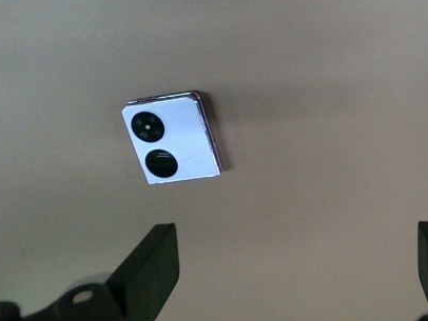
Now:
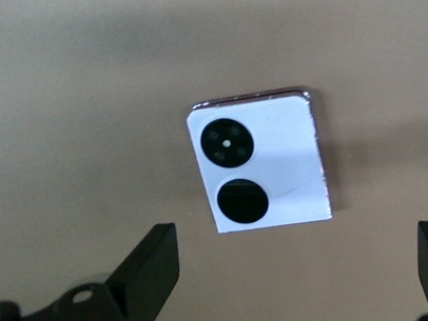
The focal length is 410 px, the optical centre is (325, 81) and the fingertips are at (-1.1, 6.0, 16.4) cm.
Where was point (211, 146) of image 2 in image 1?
[138, 129]
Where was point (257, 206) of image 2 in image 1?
[171, 166]
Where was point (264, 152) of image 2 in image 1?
[171, 133]
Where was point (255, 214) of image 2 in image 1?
[170, 171]
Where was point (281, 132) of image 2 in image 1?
[180, 120]
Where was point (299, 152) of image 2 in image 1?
[193, 132]
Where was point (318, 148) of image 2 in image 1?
[206, 130]
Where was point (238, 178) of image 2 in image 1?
[157, 149]
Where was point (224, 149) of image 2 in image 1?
[146, 131]
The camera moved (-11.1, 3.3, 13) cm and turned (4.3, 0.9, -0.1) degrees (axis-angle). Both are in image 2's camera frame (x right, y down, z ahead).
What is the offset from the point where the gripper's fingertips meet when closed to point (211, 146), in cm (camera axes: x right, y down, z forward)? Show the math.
In image 1: (138, 129)
Lens distortion: small
With the camera's turn undone = (138, 129) rotated by (-4.3, -0.9, 0.1) degrees = (128, 161)
Shift in x = 128 − 211 = -83 px
Pixels from centre = 128 − 325 = -197 px
Depth = (focal length × move right − pixels from centre × move ahead) ÷ shift = (410 × (-11.1) − (-197) × 13) ÷ (-83) = (-4551 − (-2561)) ÷ (-83) = -1990 ÷ (-83) = 24.0 cm
Right of the camera = (x − centre x) × depth ÷ focal length = (211 − 325) × 24.0 ÷ 410 = -6.7 cm
Down from the camera = (y − centre y) × depth ÷ focal length = (146 − 81) × 24.0 ÷ 410 = 3.8 cm
From the fingertips = (right, down, depth) − fingertips = (-6.7, 3.8, 24.0) − (-1.1, 6.0, 16.4) = (-5.6, -2.2, 7.6) cm
Would the fingertips close on that exact spot? no
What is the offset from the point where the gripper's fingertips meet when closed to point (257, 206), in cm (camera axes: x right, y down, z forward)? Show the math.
In image 1: (171, 166)
Lens distortion: small
With the camera's turn undone = (171, 166) rotated by (-4.3, -0.9, 0.1) degrees = (160, 199)
Shift in x = 160 − 257 = -97 px
Pixels from centre = 160 − 325 = -165 px
Depth = (focal length × move right − pixels from centre × move ahead) ÷ shift = (410 × (-11.1) − (-165) × 13) ÷ (-97) = (-4551 − (-2145)) ÷ (-97) = -2406 ÷ (-97) = 24.8 cm
Right of the camera = (x − centre x) × depth ÷ focal length = (257 − 325) × 24.8 ÷ 410 = -4.1 cm
Down from the camera = (y − centre y) × depth ÷ focal length = (206 − 81) × 24.8 ÷ 410 = 7.6 cm
From the fingertips = (right, down, depth) − fingertips = (-4.1, 7.6, 24.8) − (-1.1, 6.0, 16.4) = (-3.0, 1.6, 8.4) cm
Would the fingertips close on that exact spot? no
